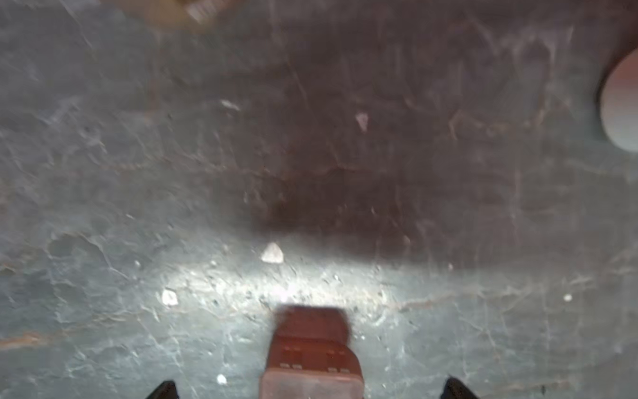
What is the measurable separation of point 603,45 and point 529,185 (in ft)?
0.159

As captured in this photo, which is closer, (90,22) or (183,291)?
(90,22)

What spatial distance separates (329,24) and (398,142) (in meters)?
0.045

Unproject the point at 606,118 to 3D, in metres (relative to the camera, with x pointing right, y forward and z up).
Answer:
(0.100, 0.118, 0.026)

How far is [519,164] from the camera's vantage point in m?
0.125

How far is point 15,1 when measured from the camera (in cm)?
10.6

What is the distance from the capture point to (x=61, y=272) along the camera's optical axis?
127 millimetres

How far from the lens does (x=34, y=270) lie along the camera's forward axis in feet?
0.415

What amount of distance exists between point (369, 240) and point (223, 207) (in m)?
0.059

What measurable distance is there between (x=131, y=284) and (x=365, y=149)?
10.9cm

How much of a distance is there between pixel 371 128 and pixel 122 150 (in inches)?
3.65

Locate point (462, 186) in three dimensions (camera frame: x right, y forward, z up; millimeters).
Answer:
(55, 126, 4)

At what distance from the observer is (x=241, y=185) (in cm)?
12.2

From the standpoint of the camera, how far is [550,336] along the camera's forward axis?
142 millimetres

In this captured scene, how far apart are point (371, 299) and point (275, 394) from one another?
0.170 ft

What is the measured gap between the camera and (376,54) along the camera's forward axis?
11.4 cm

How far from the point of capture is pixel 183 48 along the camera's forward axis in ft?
0.365

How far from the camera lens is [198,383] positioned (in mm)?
142

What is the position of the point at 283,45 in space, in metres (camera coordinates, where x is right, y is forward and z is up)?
(-0.013, 0.112, 0.049)
